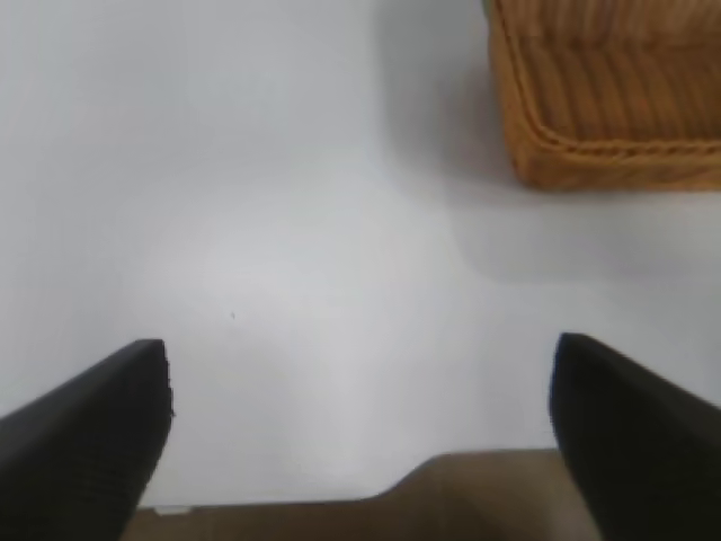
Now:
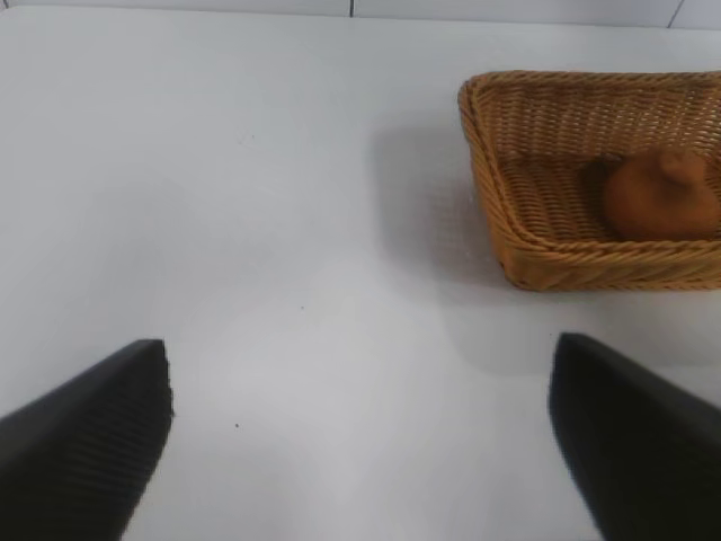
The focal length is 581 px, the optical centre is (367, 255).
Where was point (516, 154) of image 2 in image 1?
[539, 33]
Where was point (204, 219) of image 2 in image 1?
[190, 103]
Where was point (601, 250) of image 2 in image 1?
[626, 151]
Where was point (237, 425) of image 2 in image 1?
[231, 327]
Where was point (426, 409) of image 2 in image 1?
[426, 314]
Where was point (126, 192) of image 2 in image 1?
[103, 70]
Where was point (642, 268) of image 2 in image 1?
[668, 171]
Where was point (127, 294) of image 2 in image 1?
[111, 187]
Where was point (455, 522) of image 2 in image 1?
[451, 426]
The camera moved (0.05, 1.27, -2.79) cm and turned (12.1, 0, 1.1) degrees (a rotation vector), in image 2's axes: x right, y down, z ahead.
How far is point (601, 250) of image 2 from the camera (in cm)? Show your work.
Same point in image 1: (626, 151)
Lens distortion: small
With the camera's turn undone = (626, 151) rotated by (-12.1, 0, -1.1) degrees = (621, 270)
Parallax in x = 621 - 601 = 20 px
Pixels from centre = 621 - 367 = 254 px
Depth = (focal length · move right - pixels from centre · move ahead) / parallax = (581 · 0.05 - 254 · (-2.79)) / 20 = (29.05 - (-708.66)) / 20 = 737.71 / 20 = 36.9 cm
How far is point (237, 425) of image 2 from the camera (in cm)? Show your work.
Same point in image 1: (231, 327)
Lens distortion: small
With the camera's turn undone = (231, 327) rotated by (-12.1, 0, -1.1) degrees = (227, 460)
Parallax in y = 460 - 425 = 35 px
Pixels from centre = 460 - 255 = 205 px
Depth = (focal length · move down - pixels from centre · move ahead) / parallax = (581 · 1.27 - 205 · (-2.79)) / 35 = (737.87 - (-571.95)) / 35 = 1309.82 / 35 = 37.4 cm
